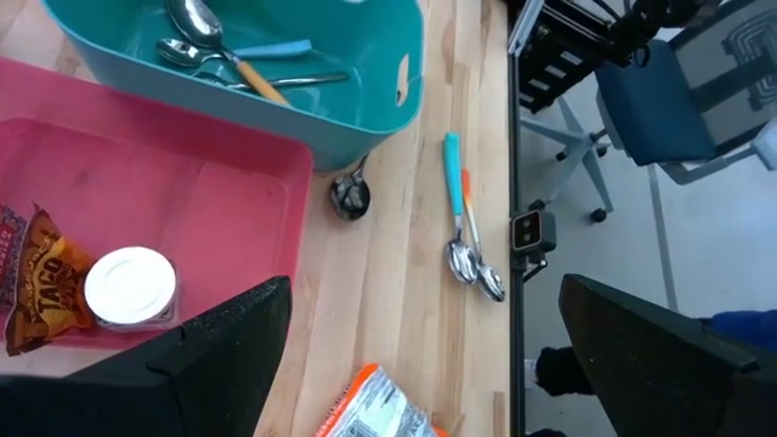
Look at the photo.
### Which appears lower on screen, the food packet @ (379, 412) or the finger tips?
the food packet @ (379, 412)

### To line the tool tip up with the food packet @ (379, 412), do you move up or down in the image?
down

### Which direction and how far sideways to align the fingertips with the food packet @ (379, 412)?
left 21 mm

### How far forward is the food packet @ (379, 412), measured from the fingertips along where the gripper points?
about 160 mm

